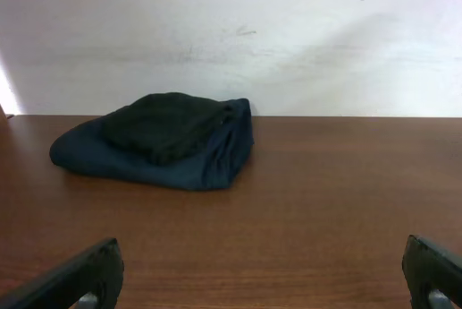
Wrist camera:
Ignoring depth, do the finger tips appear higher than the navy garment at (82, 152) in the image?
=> No.
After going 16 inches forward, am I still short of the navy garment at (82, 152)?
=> no
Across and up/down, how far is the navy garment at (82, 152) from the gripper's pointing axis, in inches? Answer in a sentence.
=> Go 10.2 inches left and 4.4 inches down.
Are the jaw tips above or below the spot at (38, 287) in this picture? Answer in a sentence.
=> The jaw tips appear above the spot at (38, 287) in the picture.
